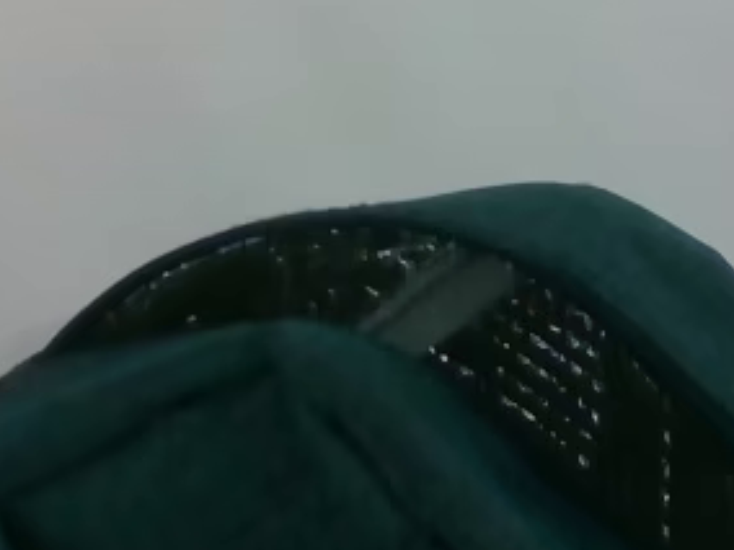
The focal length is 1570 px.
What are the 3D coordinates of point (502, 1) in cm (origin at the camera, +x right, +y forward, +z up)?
(5.1, 60.3, 10.4)

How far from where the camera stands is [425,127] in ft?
1.745

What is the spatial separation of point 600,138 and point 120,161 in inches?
8.99

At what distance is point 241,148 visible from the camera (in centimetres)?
46.9

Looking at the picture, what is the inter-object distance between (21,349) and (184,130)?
102 millimetres

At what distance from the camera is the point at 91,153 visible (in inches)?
16.89

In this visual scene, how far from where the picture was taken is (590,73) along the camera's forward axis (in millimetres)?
619

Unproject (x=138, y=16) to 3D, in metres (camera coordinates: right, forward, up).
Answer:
(-0.067, 0.469, 0.076)

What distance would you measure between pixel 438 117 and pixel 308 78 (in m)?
0.056

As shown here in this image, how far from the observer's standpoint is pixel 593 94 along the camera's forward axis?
2.009 ft

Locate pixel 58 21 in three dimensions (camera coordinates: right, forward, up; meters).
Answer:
(-0.086, 0.447, 0.071)

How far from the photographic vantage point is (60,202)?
41.3 centimetres

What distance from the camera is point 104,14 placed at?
0.460m

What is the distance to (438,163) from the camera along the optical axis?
1.729 ft

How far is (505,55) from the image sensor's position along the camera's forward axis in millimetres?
586
